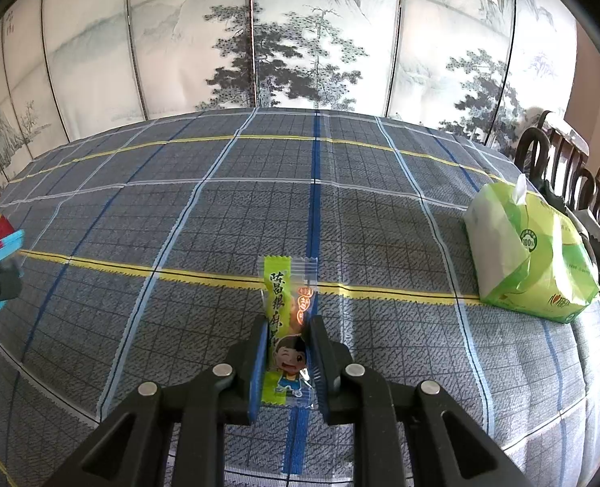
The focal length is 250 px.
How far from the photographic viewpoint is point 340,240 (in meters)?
0.17

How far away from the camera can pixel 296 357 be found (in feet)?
0.33

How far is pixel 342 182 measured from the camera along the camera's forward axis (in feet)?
0.74

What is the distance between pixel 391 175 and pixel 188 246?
208 millimetres

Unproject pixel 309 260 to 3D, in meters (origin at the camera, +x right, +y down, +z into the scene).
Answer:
(0.005, 0.009, 0.128)

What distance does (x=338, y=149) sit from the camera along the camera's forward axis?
0.28m

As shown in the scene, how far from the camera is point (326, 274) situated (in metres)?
0.15

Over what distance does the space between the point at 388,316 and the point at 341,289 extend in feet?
0.11

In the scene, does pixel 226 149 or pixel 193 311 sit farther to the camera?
pixel 226 149

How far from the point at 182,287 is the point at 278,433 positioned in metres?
0.10

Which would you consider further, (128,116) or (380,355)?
(128,116)

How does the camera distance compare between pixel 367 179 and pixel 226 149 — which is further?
pixel 226 149

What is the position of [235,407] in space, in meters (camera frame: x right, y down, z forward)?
(-0.019, 0.049, 0.060)

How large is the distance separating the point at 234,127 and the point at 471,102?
0.97 metres

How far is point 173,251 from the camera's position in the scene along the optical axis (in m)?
0.16

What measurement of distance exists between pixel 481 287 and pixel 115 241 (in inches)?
11.29

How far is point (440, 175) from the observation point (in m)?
0.26

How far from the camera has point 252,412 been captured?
0.06m

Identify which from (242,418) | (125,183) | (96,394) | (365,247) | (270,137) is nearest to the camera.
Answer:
(242,418)

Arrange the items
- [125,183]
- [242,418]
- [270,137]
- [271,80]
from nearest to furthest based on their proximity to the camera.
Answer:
[242,418] < [125,183] < [270,137] < [271,80]

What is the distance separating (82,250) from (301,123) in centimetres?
31.8

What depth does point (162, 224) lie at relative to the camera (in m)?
0.18

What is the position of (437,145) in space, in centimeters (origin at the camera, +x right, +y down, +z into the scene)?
(22.1, -15.9, 33.1)
